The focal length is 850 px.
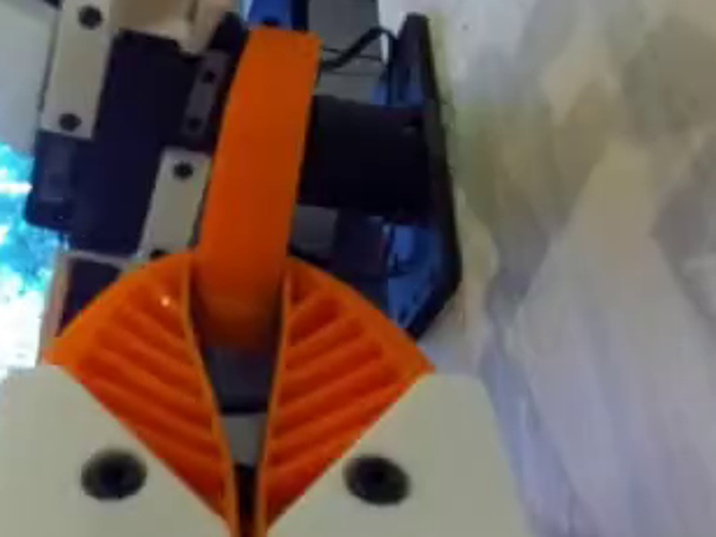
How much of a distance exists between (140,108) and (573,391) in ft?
0.601

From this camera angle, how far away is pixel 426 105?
1.543 ft

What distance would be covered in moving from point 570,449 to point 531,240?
0.286ft

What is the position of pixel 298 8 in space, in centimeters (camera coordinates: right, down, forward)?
(-7.2, -31.5, 102.1)

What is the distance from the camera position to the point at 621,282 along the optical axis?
298mm

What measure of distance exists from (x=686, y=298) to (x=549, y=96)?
0.123 m

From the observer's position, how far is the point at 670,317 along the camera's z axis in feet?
0.890

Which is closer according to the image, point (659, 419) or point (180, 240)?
point (659, 419)

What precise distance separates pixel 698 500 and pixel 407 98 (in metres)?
0.298

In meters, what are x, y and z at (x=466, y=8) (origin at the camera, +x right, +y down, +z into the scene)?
(0.055, -0.137, 0.459)

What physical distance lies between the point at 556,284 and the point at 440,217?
0.105 meters

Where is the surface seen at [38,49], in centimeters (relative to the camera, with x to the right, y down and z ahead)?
(-11.8, -8.1, 30.0)

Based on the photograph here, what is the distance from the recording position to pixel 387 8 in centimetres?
59.7

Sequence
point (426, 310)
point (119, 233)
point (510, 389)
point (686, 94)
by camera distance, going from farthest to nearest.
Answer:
point (426, 310)
point (510, 389)
point (119, 233)
point (686, 94)

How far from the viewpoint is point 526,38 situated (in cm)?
38.6

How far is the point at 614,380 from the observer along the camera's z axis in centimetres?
29.4

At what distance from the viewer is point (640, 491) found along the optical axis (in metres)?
0.275

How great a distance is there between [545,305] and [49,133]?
19.8 centimetres

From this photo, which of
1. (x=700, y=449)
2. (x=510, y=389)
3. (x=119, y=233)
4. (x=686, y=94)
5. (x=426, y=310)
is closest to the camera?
(x=700, y=449)

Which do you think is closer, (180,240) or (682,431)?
(682,431)

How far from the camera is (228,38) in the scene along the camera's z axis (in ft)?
0.939

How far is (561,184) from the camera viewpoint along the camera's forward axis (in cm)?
34.2
